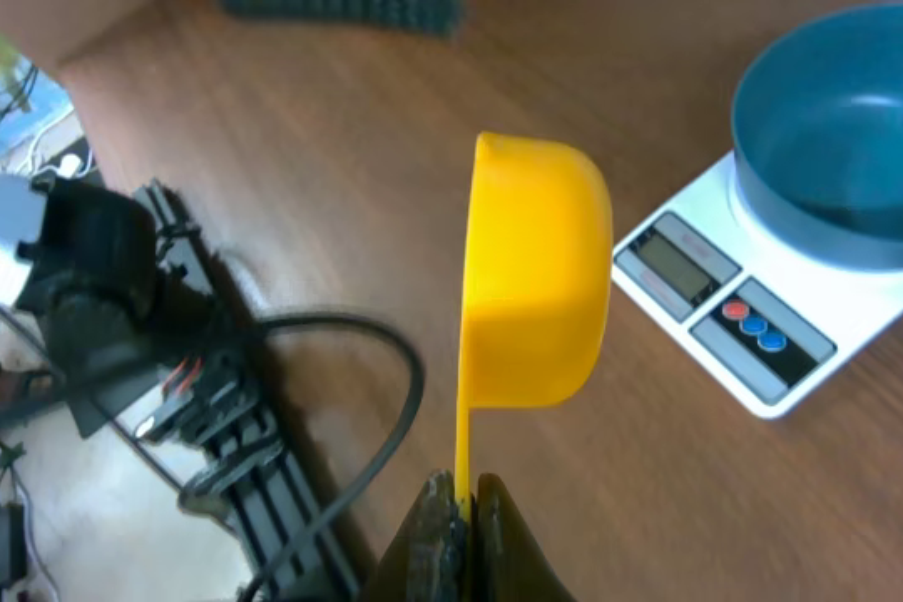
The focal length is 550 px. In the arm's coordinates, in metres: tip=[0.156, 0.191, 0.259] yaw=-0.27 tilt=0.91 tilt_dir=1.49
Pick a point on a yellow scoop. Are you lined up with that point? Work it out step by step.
Yellow scoop: pixel (537, 243)
Where the gripper would land if it went straight down: (576, 549)
Gap right in the picture ≈ 0.015 m, after correcting for the viewing angle (in raw pixels, the point is left of the landing spot)
Gap up in the picture ≈ 0.042 m
Picture right, in the arm's axes = (cos(yaw), sin(yaw)) = (cos(-0.27), sin(-0.27)) = (0.964, -0.267)
Picture up, in the arm's axes = (-sin(yaw), cos(yaw)) = (0.267, 0.964)
Move = gap right · picture right + gap up · picture up = 0.015 · (0.964, -0.267) + 0.042 · (0.267, 0.964) = (0.026, 0.036) m
New position = tip + move = (0.156, 0.191) + (0.026, 0.036) = (0.182, 0.227) m
Distance to move = √(0.026² + 0.036²) = 0.044 m
Lined up (within 0.02 m)? 0.044 ≥ 0.02, so no
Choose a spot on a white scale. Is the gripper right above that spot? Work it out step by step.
White scale: pixel (771, 315)
Where the gripper would land if it went straight down: (576, 549)
Gap right in the picture ≈ 0.135 m
Gap up in the picture ≈ 0.134 m
Picture right, in the arm's axes = (cos(yaw), sin(yaw)) = (cos(-0.27), sin(-0.27)) = (0.964, -0.267)
Picture up, in the arm's axes = (-sin(yaw), cos(yaw)) = (0.267, 0.964)
Move = gap right · picture right + gap up · picture up = 0.135 · (0.964, -0.267) + 0.134 · (0.267, 0.964) = (0.166, 0.093) m
New position = tip + move = (0.156, 0.191) + (0.166, 0.093) = (0.322, 0.284) m
Distance to move = √(0.166² + 0.093²) = 0.190 m
Lined up (within 0.02 m)? 0.190 ≥ 0.02, so no
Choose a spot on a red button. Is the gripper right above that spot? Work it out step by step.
Red button: pixel (734, 310)
Where the gripper would land if it went straight down: (576, 549)
Gap right in the picture ≈ 0.115 m
Gap up in the picture ≈ 0.141 m
Picture right, in the arm's axes = (cos(yaw), sin(yaw)) = (cos(-0.27), sin(-0.27)) = (0.964, -0.267)
Picture up, in the arm's axes = (-sin(yaw), cos(yaw)) = (0.267, 0.964)
Move = gap right · picture right + gap up · picture up = 0.115 · (0.964, -0.267) + 0.141 · (0.267, 0.964) = (0.149, 0.105) m
New position = tip + move = (0.156, 0.191) + (0.149, 0.105) = (0.305, 0.296) m
Distance to move = √(0.149² + 0.105²) = 0.182 m
Lined up (within 0.02 m)? 0.182 ≥ 0.02, so no
